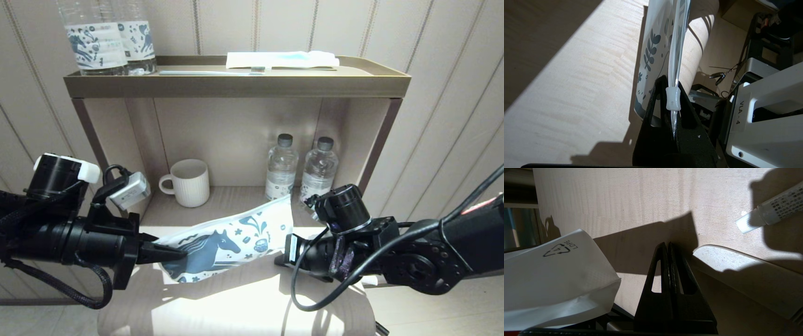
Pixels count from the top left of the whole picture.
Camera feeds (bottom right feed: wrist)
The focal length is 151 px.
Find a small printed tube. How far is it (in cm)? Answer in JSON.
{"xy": [770, 212], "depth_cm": 7.1}
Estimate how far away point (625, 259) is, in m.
0.167
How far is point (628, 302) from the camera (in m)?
0.180
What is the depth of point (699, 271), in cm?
11.4
